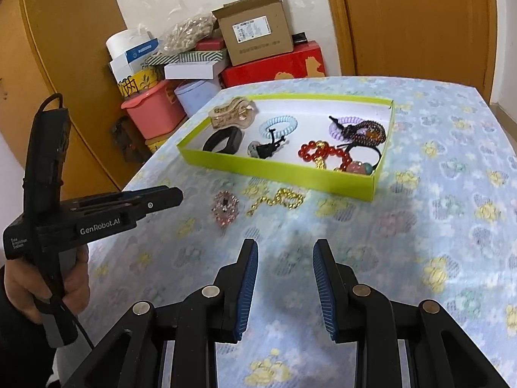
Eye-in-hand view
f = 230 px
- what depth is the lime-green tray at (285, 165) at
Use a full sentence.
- The image puts the lime-green tray at (285, 165) at a depth of 0.228 meters.
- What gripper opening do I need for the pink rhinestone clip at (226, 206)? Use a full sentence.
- The span of the pink rhinestone clip at (226, 206) from edge to edge is 0.033 meters.
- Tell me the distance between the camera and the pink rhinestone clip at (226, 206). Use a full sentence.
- The distance between the lens and the pink rhinestone clip at (226, 206) is 0.246 meters.
